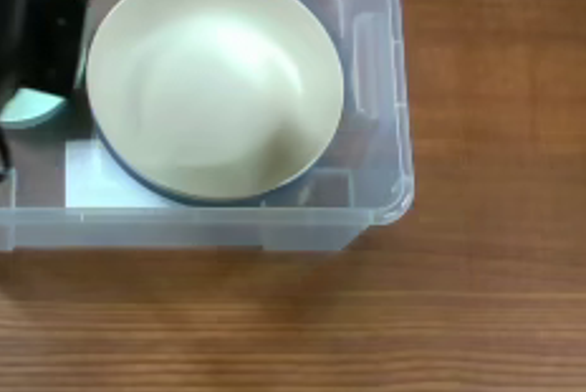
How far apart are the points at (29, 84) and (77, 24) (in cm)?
4.9
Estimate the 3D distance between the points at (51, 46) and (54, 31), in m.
0.009
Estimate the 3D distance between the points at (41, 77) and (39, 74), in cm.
0.2
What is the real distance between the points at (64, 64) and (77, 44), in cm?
1.5
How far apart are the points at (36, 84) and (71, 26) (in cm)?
4.3
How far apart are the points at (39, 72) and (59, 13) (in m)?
0.038
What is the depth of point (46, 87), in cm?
63.9
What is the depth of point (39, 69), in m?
0.634
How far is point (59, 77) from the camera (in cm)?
63.4
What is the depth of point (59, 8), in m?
0.610
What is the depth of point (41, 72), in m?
0.634
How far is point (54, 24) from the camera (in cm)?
61.6
